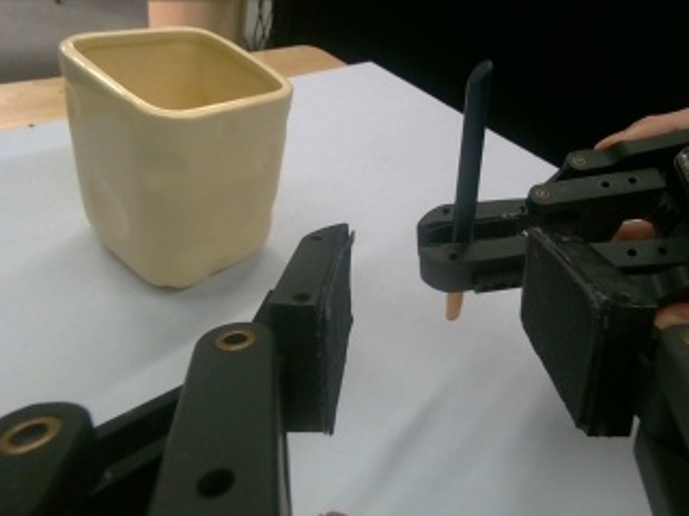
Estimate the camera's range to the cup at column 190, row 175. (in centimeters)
20.8 cm
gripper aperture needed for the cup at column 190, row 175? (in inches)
4.1 in
